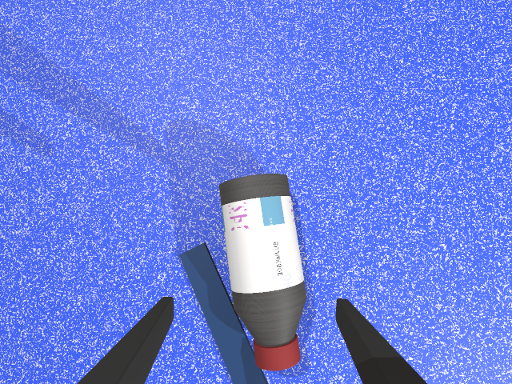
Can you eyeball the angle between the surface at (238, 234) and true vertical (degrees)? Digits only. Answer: 59
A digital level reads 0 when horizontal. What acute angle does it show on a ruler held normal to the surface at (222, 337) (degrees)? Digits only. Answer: 90
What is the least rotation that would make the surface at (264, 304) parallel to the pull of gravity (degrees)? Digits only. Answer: 85
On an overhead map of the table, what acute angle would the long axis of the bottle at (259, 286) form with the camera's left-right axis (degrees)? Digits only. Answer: 82
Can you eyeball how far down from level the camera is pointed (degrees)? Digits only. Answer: 81
